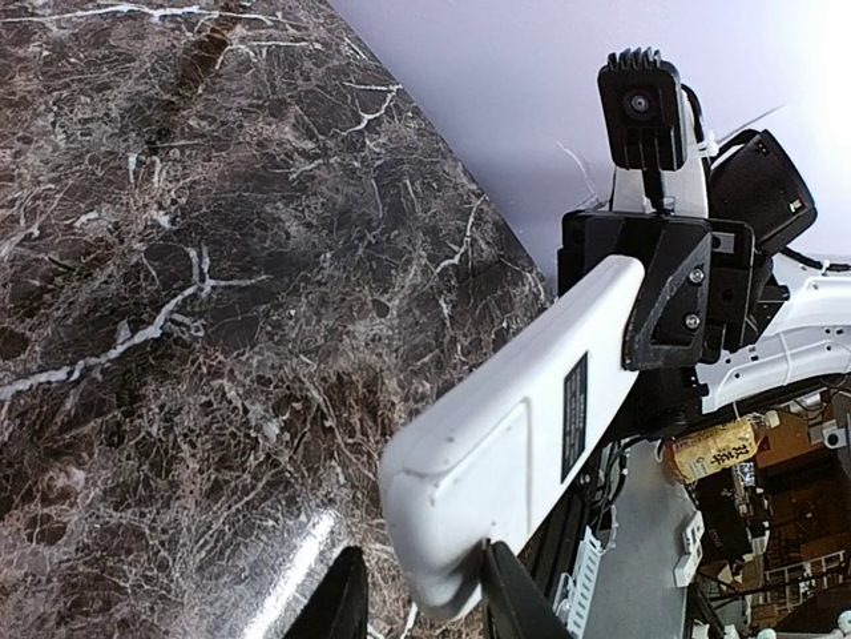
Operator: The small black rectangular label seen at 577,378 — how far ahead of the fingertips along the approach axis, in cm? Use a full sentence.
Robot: The approach depth from the fingertips to the small black rectangular label seen at 577,378 is about 3.7 cm.
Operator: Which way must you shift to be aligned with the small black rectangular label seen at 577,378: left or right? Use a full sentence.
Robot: For alignment with the small black rectangular label seen at 577,378, the direction of travel is right.
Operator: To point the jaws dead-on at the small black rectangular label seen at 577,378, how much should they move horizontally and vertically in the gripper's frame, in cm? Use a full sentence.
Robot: To center the small black rectangular label seen at 577,378 on the tool axis, the gripper moves 4.1 cm right and 2.6 cm up.
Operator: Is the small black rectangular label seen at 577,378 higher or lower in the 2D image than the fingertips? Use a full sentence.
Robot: In the 2D image, the small black rectangular label seen at 577,378 appears higher than the fingertips.
